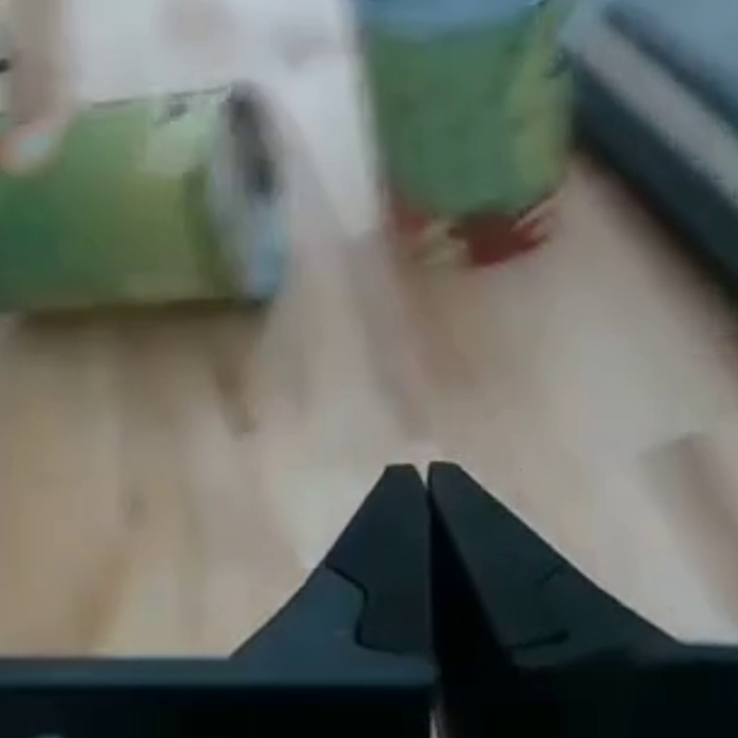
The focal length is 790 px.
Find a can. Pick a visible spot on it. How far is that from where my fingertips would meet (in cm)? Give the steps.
Where the fingertips would meet: at (416, 506), depth ≈ 10.9 cm
Can: at (108, 207), depth ≈ 23.2 cm
Forward = object depth − fingertip depth = 23.2 − 10.9 = 12.3 cm
Right of the fingertips ≈ -7.9 cm
Down from the fingertips ≈ -6.7 cm
Straight-line distance = √(forward² + right² + down²) = √(12.3² + (-7.9)² + (-6.7)²) = 16.1 cm
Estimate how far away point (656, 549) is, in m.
0.198
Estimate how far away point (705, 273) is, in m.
0.257
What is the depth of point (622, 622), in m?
0.065
